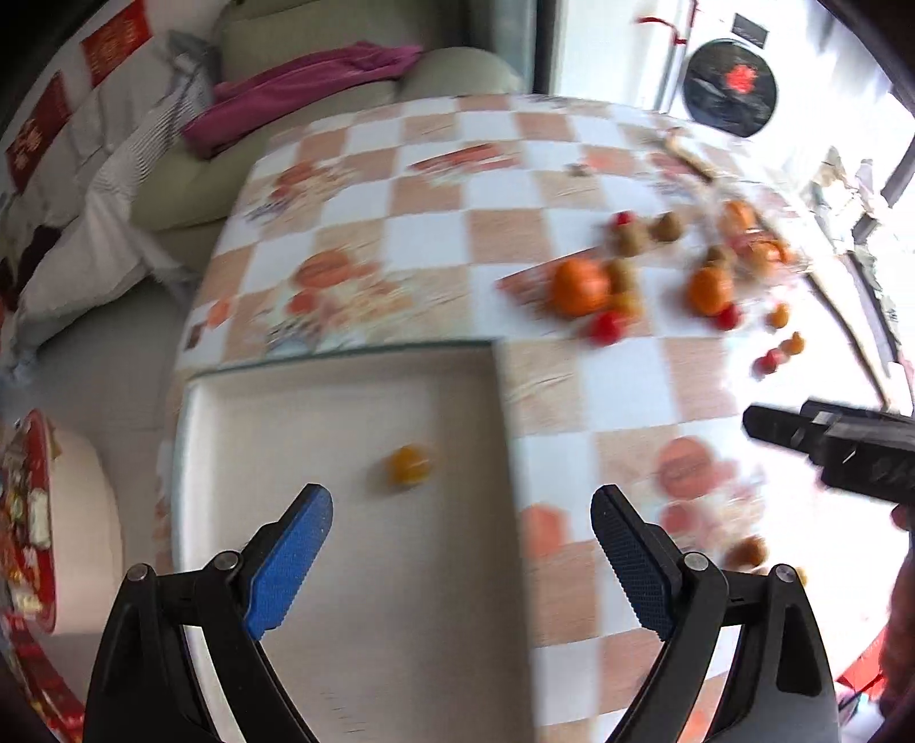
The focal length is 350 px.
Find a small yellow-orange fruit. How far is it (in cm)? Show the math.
Location: (409, 464)
Edge pixels: (404, 445), (411, 485)
Apparent span = √((411 - 404)² + (485 - 445)²) = 41 px
Real span ≈ 2.1 cm
Distance = focal length · real span / apparent span = 350 · 2.1 / 41 = 17.9 cm
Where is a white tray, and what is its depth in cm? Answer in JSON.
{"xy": [285, 416], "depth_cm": 21.0}
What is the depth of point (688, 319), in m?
0.23
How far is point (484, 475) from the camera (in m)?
0.19
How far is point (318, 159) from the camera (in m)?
0.32
